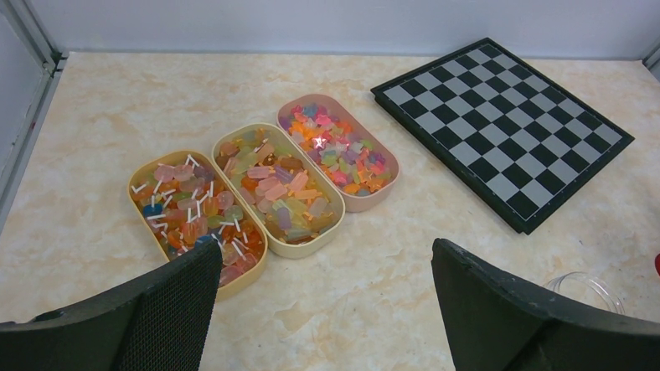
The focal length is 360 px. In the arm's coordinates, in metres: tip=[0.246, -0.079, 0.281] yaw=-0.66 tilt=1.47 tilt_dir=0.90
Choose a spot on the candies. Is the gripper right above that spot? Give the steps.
Candies: pixel (339, 151)
Where the gripper would land: (297, 368)
Offset right in the image ≈ 0.042 m
Offset up in the image ≈ 0.269 m
Image right, in the arm's axes = (cos(yaw), sin(yaw)) = (cos(-0.66), sin(-0.66)) = (0.790, -0.613)
Image up, in the arm's axes = (-sin(yaw), cos(yaw)) = (0.613, 0.790)
Move = offset right × image right + offset up × image up = 0.042 × (0.790, -0.613) + 0.269 × (0.613, 0.790) = (0.198, 0.187) m
Target = tip + move = (0.246, -0.079) + (0.198, 0.187) = (0.444, 0.108) m
Distance to move = √(0.198² + 0.187²) = 0.272 m
Lined up (within 0.02 m)? 0.272 ≥ 0.02, so no
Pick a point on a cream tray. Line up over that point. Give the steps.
Cream tray: pixel (280, 188)
Where the gripper would land: (297, 368)
Offset right in the image ≈ -0.034 m
Offset up in the image ≈ 0.202 m
Image right, in the arm's axes = (cos(yaw), sin(yaw)) = (cos(-0.66), sin(-0.66)) = (0.790, -0.613)
Image up, in the arm's axes = (-sin(yaw), cos(yaw)) = (0.613, 0.790)
Move = offset right × image right + offset up × image up = -0.034 × (0.790, -0.613) + 0.202 × (0.613, 0.790) = (0.097, 0.180) m
Target = tip + move = (0.246, -0.079) + (0.097, 0.180) = (0.343, 0.101) m
Distance to move = √(0.097² + 0.180²) = 0.204 m
Already lined up (within 0.02 m)? 0.204 ≥ 0.02, so no
